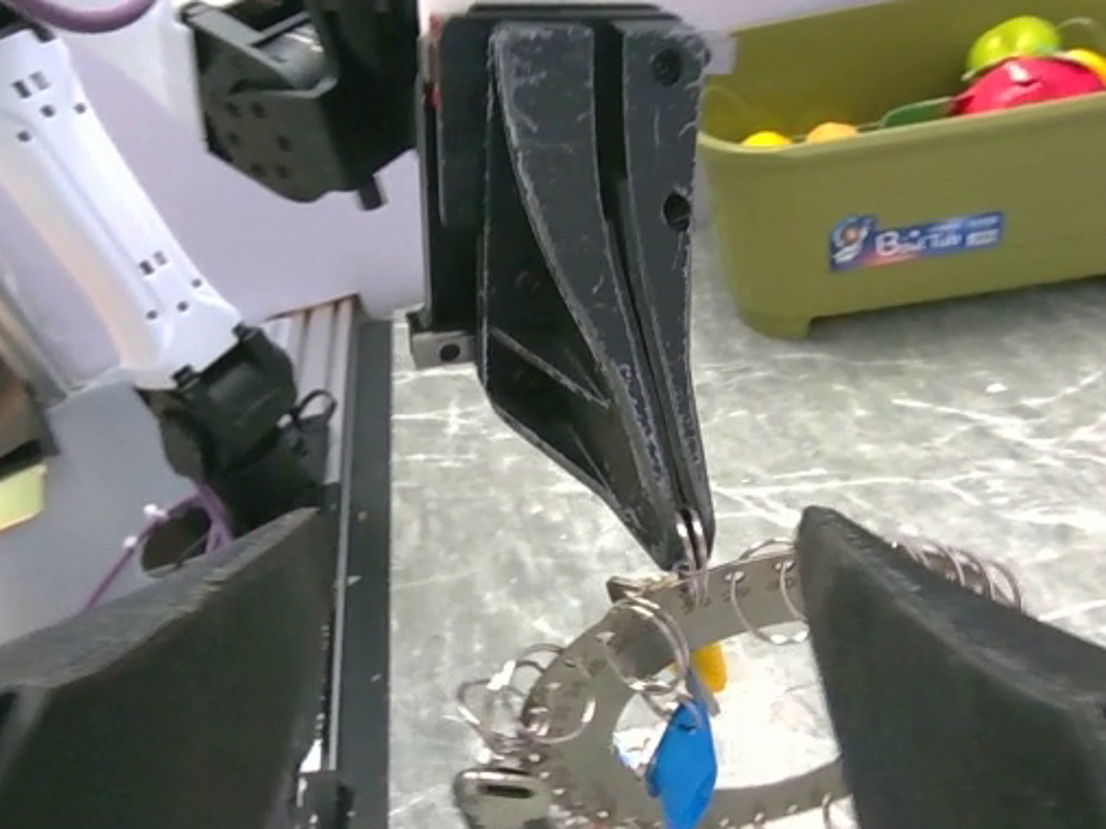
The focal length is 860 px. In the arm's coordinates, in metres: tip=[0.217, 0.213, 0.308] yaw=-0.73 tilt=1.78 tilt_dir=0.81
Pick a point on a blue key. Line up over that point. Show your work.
Blue key: at (683, 771)
Going straight down, the gripper lands at: (628, 768)
Gap right in the picture ≈ 0.013 m
Gap up in the picture ≈ -0.002 m
Picture right, in the arm's axes = (cos(yaw), sin(yaw)) = (cos(-0.73), sin(-0.73)) = (0.745, -0.667)
Picture up, in the arm's axes = (-sin(yaw), cos(yaw)) = (0.667, 0.745)
Move = gap right × picture right + gap up × picture up = 0.013 × (0.745, -0.667) + (-0.002) × (0.667, 0.745) = (0.008, -0.010) m
New position = tip + move = (0.217, 0.213) + (0.008, -0.010) = (0.225, 0.203) m
Length of the move = √(0.008² + (-0.010)²) = 0.013 m
Already lined up (within 0.02 m)? 0.013 < 0.02, so yes
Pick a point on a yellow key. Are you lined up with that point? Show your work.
Yellow key: at (712, 668)
Going straight down, the gripper lands at: (628, 768)
Gap right in the picture ≈ 0.022 m
Gap up in the picture ≈ 0.016 m
Picture right, in the arm's axes = (cos(yaw), sin(yaw)) = (cos(-0.73), sin(-0.73)) = (0.745, -0.667)
Picture up, in the arm's axes = (-sin(yaw), cos(yaw)) = (0.667, 0.745)
Move = gap right × picture right + gap up × picture up = 0.022 × (0.745, -0.667) + 0.016 × (0.667, 0.745) = (0.027, -0.003) m
New position = tip + move = (0.217, 0.213) + (0.027, -0.003) = (0.244, 0.210) m
Length of the move = √(0.027² + (-0.003)²) = 0.027 m
Lined up (within 0.02 m)? 0.027 ≥ 0.02, so no
